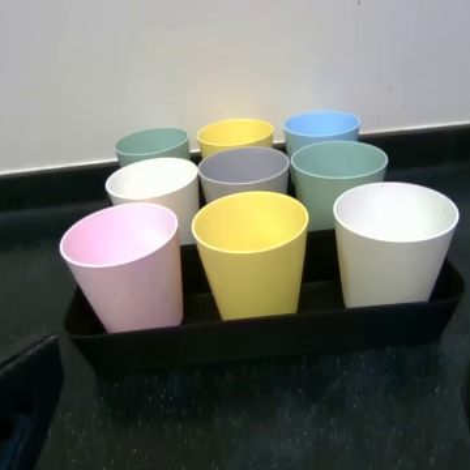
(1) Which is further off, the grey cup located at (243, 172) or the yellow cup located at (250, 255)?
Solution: The grey cup is farther.
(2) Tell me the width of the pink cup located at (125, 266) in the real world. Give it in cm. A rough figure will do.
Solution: It's about 7 centimeters across.
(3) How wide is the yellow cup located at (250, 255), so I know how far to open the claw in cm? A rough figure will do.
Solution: Around 6 centimeters, I'd say.
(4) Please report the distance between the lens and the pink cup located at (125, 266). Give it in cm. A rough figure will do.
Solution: About 25 centimeters from the camera.
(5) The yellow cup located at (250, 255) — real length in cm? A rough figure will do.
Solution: Looks like 9 centimeters.
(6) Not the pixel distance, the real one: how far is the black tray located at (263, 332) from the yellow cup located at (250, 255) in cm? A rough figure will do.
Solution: Roughly 6 centimeters in a straight line.
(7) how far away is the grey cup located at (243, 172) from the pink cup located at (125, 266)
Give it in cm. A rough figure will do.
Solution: Just about 17 centimeters.
